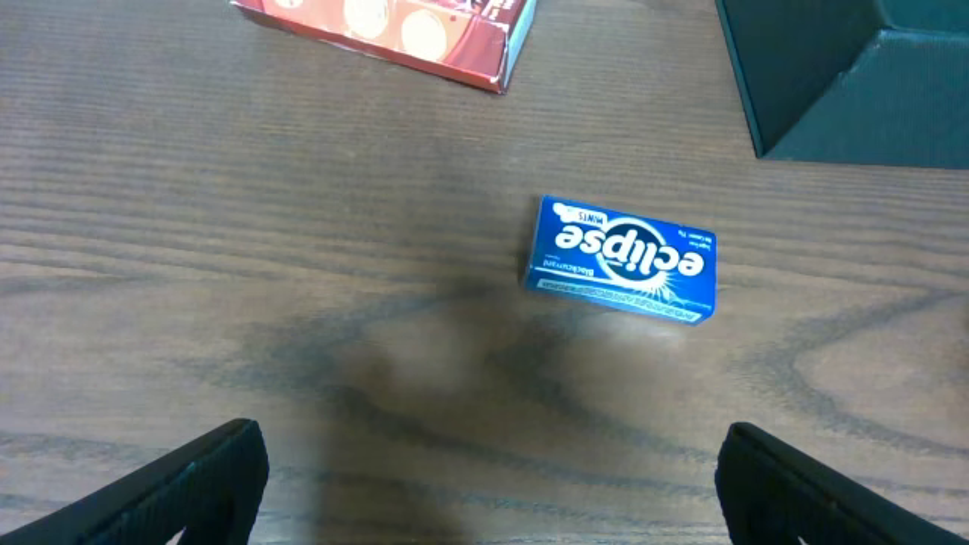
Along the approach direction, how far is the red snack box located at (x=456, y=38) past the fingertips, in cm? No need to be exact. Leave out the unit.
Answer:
18
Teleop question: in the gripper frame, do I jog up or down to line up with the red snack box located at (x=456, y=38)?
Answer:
up
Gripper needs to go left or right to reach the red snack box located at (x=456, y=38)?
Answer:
left
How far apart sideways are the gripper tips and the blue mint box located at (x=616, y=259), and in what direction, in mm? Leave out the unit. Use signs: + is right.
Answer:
52
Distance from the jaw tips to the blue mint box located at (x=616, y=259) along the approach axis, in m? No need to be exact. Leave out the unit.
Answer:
0.11
